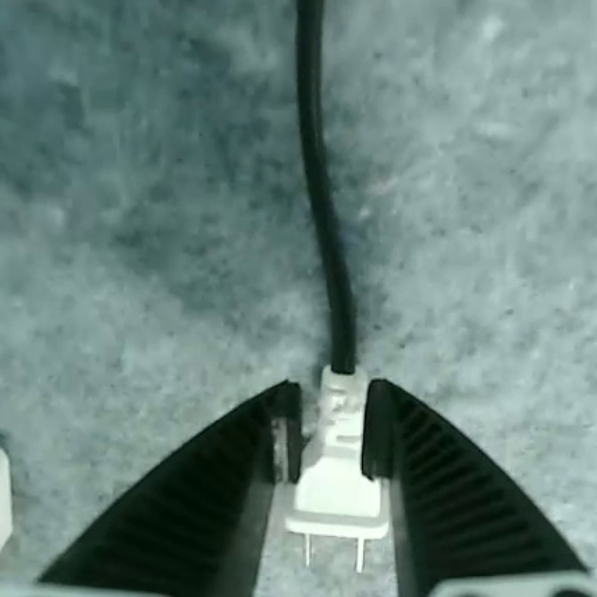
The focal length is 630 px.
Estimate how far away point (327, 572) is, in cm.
16.2
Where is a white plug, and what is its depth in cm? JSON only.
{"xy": [336, 503], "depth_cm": 13.9}
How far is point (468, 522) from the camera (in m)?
0.09
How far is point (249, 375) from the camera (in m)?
0.14
